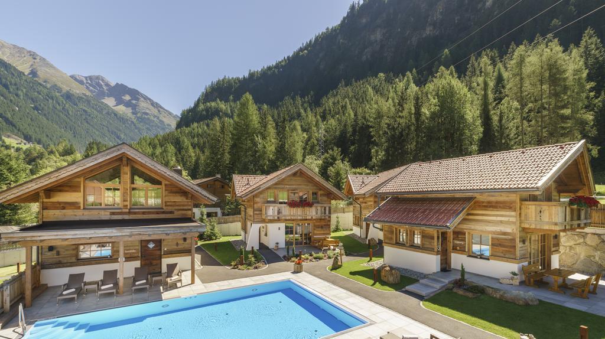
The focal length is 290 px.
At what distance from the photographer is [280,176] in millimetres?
24016

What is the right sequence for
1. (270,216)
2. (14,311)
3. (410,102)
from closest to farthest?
(14,311) → (270,216) → (410,102)

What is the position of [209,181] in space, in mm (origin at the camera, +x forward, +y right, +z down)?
(45125, -14713, 1915)

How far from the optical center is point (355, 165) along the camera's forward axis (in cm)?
6250

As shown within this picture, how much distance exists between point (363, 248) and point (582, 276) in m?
14.3

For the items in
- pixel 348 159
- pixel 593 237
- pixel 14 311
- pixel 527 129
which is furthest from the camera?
pixel 348 159

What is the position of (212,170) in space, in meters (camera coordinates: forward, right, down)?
(55.62, -17.56, 0.17)

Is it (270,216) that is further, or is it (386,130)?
(386,130)

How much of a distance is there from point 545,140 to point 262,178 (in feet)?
98.9

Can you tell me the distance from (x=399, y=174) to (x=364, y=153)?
1577 inches

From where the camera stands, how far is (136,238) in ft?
44.9

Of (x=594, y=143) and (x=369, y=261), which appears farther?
(x=594, y=143)

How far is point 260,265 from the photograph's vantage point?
19594mm

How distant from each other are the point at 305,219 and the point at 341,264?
6260mm

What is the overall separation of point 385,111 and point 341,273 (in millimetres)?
36842

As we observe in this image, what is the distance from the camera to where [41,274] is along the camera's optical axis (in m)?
14.9

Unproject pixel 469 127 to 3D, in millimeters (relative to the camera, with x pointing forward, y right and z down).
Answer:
(34844, 20449, -5085)

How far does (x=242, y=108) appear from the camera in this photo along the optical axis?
174 ft

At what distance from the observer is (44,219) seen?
14.9 metres

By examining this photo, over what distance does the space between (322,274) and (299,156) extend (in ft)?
110

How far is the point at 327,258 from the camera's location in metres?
22.1

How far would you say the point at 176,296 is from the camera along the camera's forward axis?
1398 centimetres

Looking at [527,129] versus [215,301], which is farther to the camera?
[527,129]
